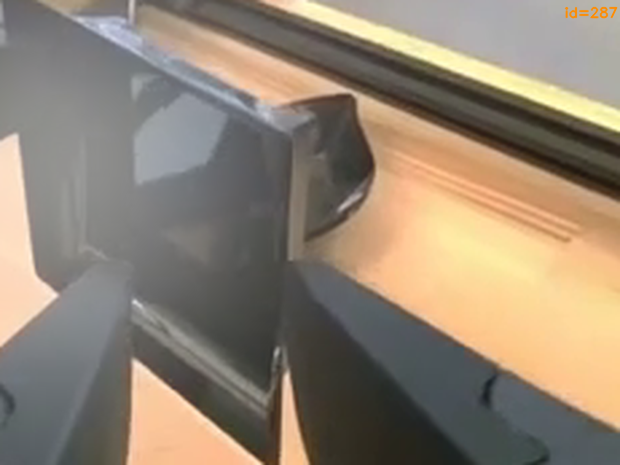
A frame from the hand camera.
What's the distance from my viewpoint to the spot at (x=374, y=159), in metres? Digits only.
0.439
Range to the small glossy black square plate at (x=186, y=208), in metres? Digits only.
0.121
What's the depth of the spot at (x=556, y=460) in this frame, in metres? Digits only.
0.065
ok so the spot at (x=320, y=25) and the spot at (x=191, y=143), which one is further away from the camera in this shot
spot at (x=320, y=25)
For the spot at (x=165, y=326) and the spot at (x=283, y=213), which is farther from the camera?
spot at (x=165, y=326)
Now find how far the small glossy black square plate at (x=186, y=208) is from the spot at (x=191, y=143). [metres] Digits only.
0.010
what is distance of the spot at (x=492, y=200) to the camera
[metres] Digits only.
0.411
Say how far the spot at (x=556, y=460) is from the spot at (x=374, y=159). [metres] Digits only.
0.378
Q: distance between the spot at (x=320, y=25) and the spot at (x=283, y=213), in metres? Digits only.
0.390
